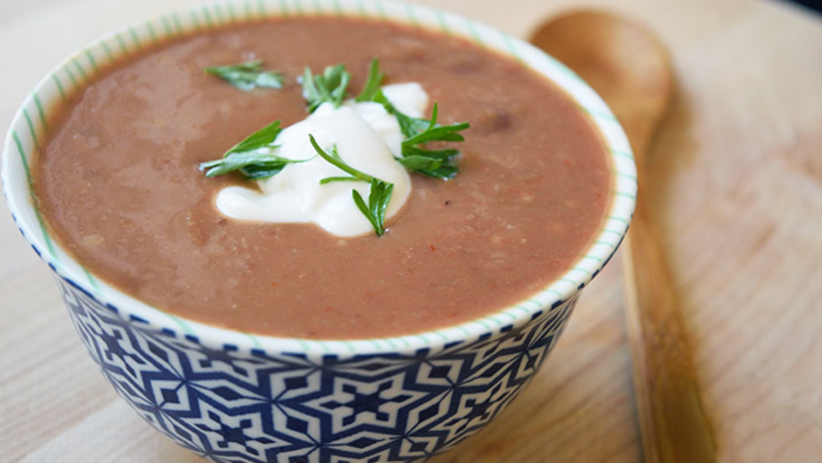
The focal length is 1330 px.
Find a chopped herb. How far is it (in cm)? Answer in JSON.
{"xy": [251, 157], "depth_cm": 25.3}
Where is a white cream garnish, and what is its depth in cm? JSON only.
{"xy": [354, 148], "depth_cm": 25.3}
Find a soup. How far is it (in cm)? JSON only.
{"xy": [312, 268], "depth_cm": 23.4}
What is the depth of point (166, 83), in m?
0.279
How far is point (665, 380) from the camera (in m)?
0.287
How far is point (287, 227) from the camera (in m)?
0.243
